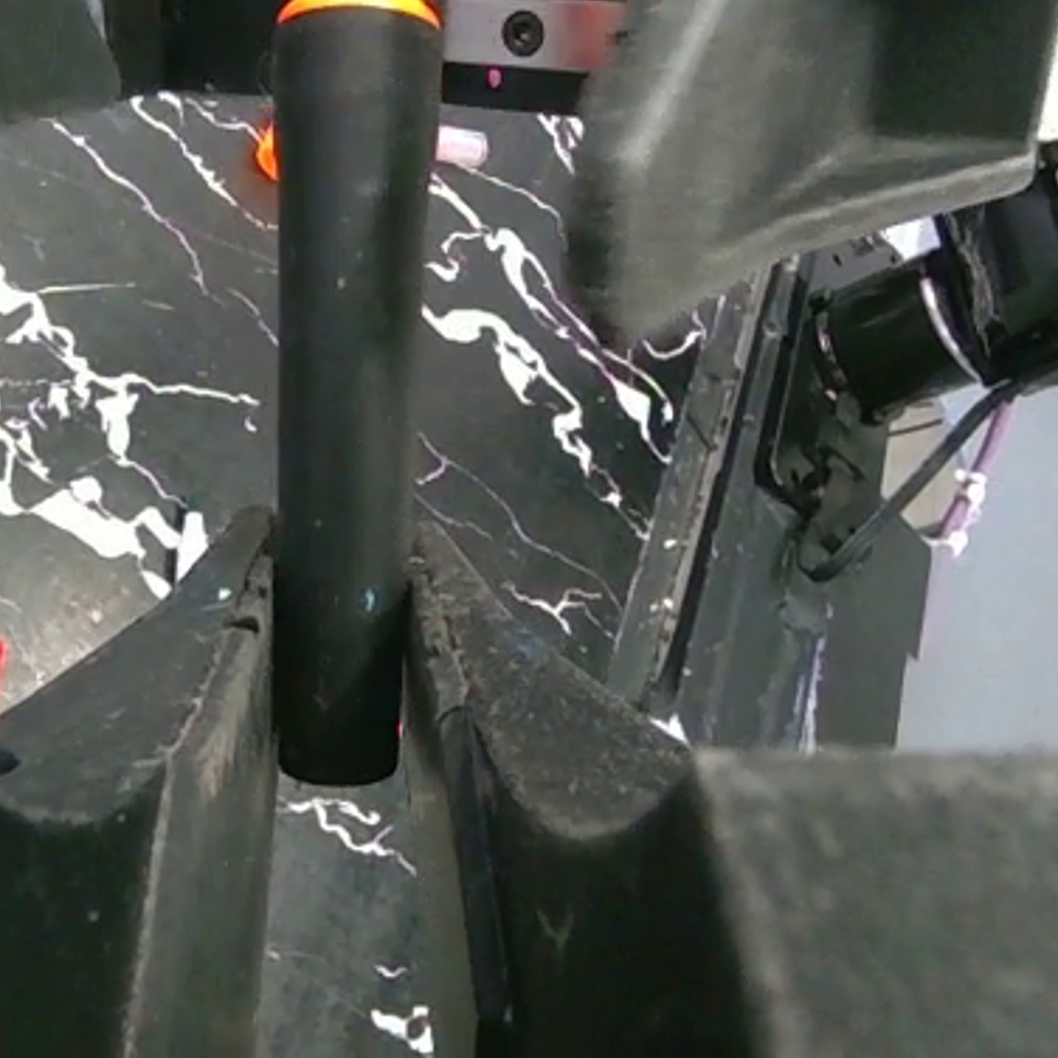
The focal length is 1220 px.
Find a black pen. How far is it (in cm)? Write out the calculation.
Position in the image: (353, 355)
Endpoints: (280, 277), (420, 286)
Size in the image = √((420 - 280)² + (286 - 277)²) = 140 px
Real size ≈ 1.3 cm
Depth = focal length · real size / size in the image = 1220 · 1.3 / 140 = 11.3 cm
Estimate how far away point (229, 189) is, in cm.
38.9
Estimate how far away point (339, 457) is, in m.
0.12
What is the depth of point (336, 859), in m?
0.33
